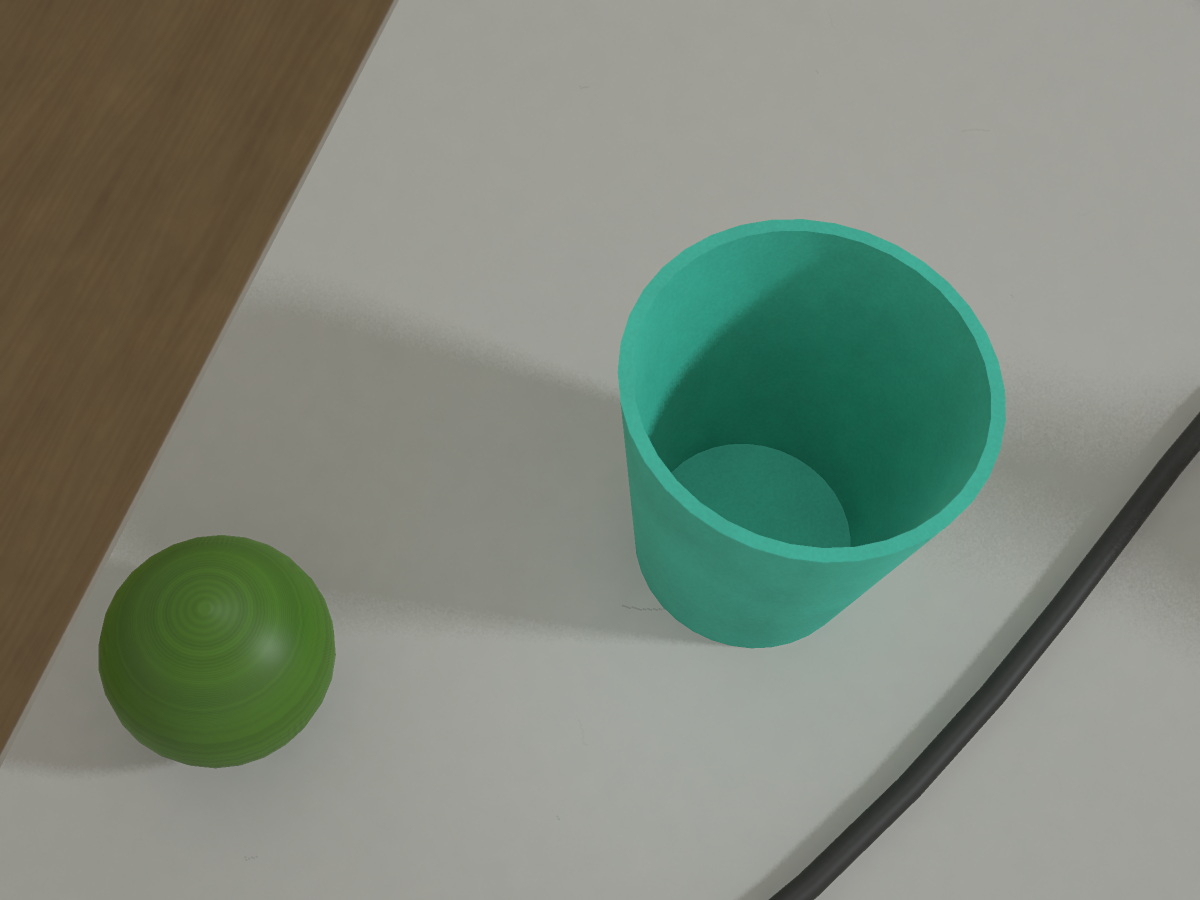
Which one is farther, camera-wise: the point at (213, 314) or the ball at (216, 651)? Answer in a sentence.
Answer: Comparing the point at (213, 314) with the ball at (216, 651), the object at greater depth is the point at (213, 314).
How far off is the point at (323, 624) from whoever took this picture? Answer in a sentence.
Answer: The point at (323, 624) sits 34.9 cm from the camera.
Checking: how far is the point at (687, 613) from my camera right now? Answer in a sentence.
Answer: From the viewpoint of this photo, the point at (687, 613) is 38.1 cm away.
